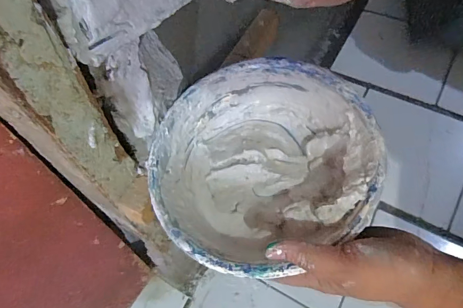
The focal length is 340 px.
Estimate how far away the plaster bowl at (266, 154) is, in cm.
33.6
